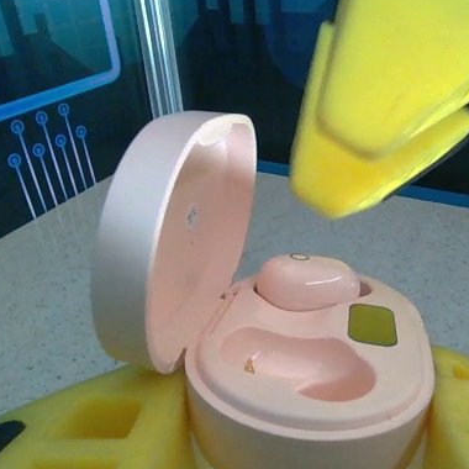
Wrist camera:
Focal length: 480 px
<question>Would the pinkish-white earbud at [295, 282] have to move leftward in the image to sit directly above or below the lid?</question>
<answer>yes</answer>
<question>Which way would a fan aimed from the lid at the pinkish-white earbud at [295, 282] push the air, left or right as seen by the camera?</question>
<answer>right</answer>
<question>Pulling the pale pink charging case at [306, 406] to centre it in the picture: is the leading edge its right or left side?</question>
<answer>left</answer>
